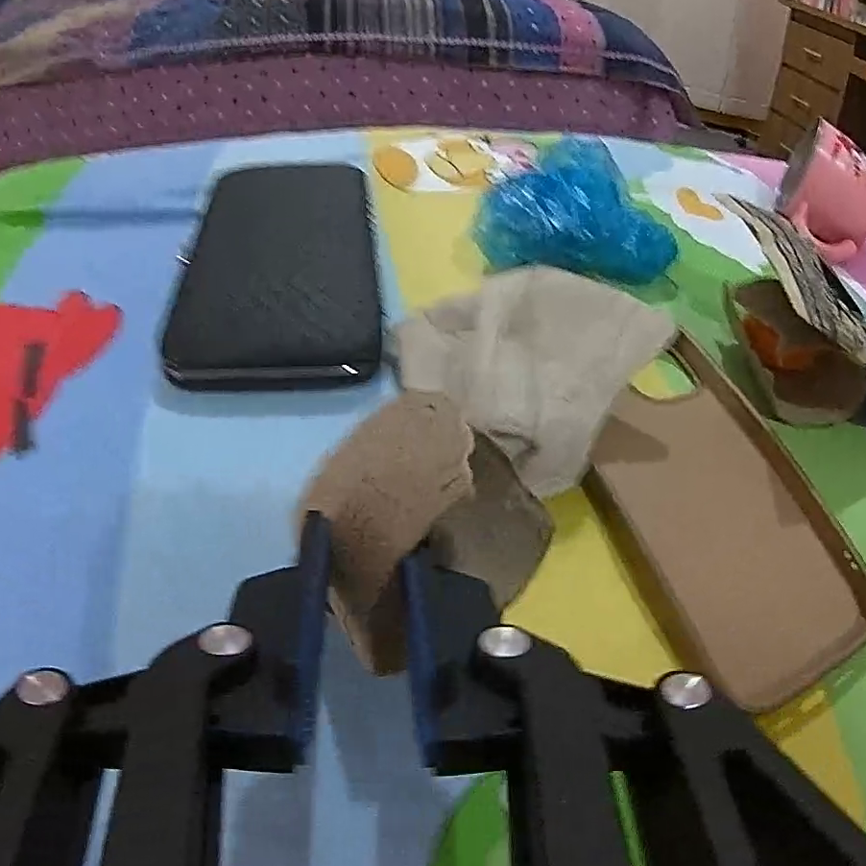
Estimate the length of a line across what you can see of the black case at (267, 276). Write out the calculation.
True size: about 7.7 cm
Endpoints: (182, 279), (377, 273)
Apparent size = sqrt((377 - 182)^2 + (279 - 273)^2) = 195 px
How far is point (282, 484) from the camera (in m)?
0.17
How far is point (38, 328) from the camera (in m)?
0.23
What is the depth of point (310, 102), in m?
0.94
